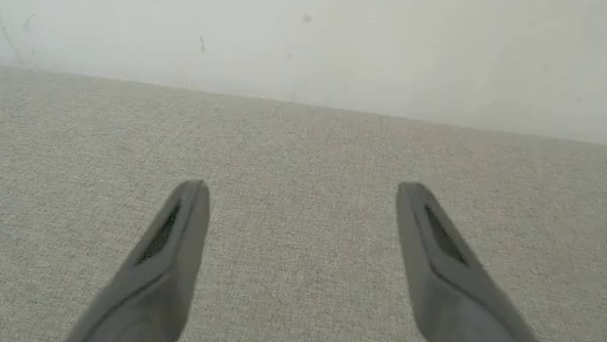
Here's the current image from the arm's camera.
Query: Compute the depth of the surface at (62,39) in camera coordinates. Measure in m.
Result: About 0.623 m.
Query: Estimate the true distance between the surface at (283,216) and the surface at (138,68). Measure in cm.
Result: About 39.0 cm.
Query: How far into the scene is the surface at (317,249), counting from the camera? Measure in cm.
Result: About 31.2 cm.
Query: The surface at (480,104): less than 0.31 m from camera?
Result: No.
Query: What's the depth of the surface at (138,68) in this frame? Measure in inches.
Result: About 24.8 in.
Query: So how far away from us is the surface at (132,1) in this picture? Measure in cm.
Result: About 57.7 cm.
